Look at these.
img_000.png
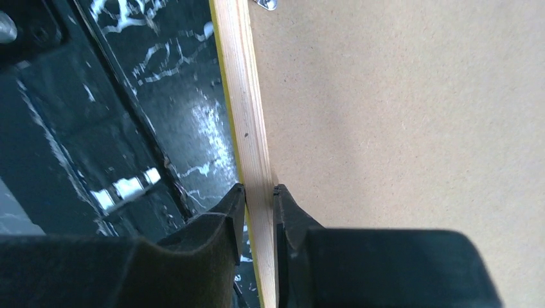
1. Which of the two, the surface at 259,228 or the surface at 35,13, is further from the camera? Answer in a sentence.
That would be the surface at 35,13.
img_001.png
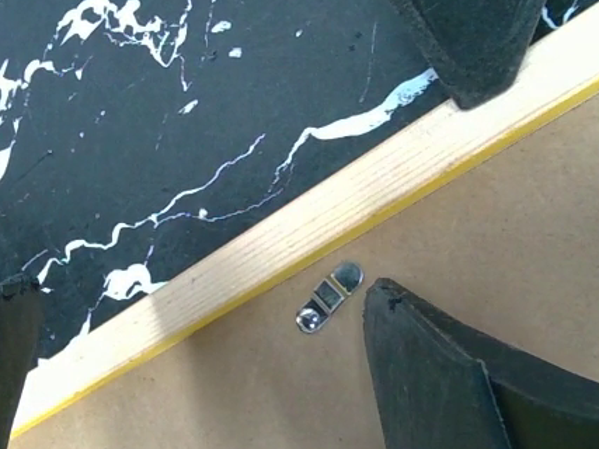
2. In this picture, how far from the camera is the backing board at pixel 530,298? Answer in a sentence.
The camera is 14.3 cm from the backing board at pixel 530,298.
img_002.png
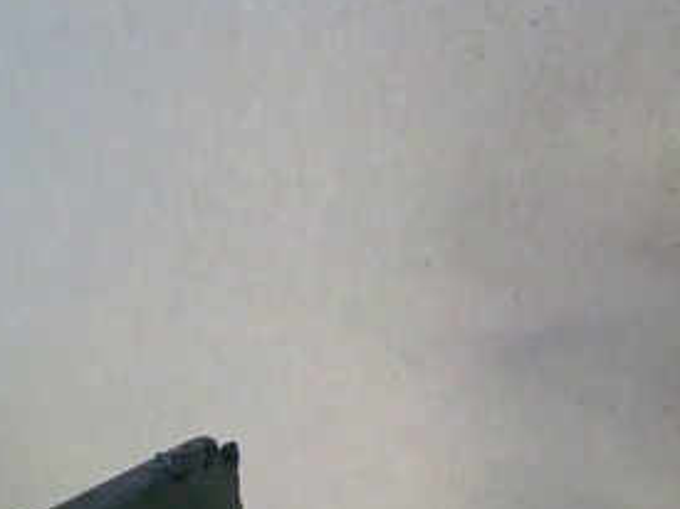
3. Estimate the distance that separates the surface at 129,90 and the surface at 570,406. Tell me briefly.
roughly 13.2 cm
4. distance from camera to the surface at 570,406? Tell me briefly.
18.6 cm, roughly.
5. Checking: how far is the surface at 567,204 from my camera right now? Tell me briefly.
About 17.4 cm.
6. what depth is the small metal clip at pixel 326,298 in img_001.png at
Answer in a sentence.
It's 16.4 cm away.
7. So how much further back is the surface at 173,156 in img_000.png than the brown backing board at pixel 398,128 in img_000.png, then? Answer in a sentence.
My estimate is 4.6 cm.
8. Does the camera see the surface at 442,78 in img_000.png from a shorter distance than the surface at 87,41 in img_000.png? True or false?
True.
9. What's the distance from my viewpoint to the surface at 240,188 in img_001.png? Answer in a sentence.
It's 19.1 cm away.
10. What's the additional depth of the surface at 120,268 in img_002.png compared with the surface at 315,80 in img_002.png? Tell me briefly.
7.6 cm farther.
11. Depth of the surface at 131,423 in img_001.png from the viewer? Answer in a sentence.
It's roughly 18.8 cm from the lens.
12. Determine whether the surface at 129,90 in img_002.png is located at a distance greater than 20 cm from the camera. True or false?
True.
